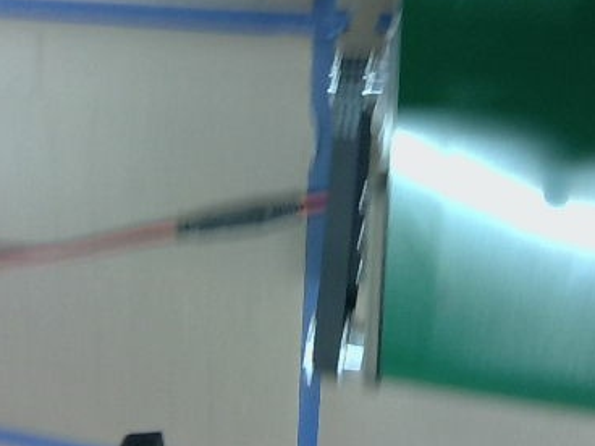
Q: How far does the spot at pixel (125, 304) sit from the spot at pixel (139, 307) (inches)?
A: 0.3
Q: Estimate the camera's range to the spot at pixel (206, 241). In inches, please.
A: 13.8
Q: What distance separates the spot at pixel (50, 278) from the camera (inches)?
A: 14.7
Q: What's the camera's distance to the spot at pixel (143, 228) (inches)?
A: 14.0
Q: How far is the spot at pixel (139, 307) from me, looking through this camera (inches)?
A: 14.5
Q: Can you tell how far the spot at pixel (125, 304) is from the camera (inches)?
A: 14.5
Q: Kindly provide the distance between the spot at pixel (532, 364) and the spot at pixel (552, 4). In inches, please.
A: 4.9
